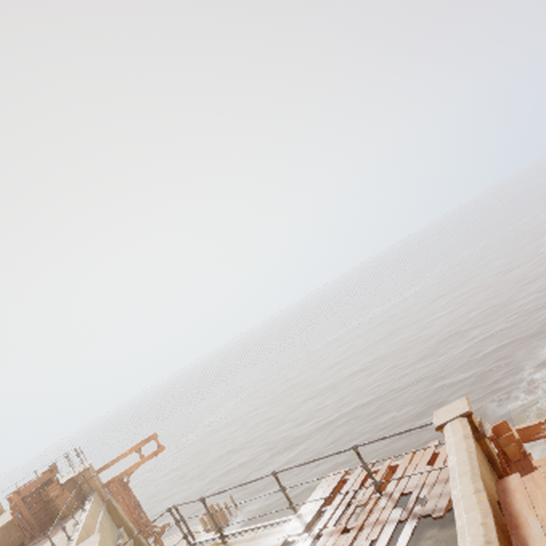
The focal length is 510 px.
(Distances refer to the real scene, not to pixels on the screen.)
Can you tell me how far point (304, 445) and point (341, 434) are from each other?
450 centimetres

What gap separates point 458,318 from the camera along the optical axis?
184ft

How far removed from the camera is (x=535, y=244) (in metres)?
73.3

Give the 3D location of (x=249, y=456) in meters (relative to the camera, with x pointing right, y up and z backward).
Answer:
(-2.13, -18.50, -50.85)

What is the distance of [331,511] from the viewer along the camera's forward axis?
8774 millimetres

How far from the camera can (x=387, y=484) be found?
9.01 meters

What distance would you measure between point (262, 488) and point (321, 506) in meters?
32.2

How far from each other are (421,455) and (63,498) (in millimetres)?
19164

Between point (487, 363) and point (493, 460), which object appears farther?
point (487, 363)

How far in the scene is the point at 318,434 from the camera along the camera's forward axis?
145ft

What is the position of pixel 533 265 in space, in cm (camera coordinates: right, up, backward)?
(3167, 71, -5988)

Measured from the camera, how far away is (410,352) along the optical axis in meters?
53.9

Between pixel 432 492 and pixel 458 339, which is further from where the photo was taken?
pixel 458 339

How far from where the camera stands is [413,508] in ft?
24.1

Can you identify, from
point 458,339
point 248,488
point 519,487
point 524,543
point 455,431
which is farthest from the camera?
point 458,339

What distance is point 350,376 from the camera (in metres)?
59.6

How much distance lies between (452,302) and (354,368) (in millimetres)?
16697

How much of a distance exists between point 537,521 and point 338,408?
46.3 metres

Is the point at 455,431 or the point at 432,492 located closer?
the point at 455,431

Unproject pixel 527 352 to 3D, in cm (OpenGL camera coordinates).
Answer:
(1758, -555, -3388)

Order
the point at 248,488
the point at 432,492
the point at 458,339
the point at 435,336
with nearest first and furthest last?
1. the point at 432,492
2. the point at 248,488
3. the point at 458,339
4. the point at 435,336

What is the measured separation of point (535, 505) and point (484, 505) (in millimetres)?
458

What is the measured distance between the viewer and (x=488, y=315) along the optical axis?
49.6 m
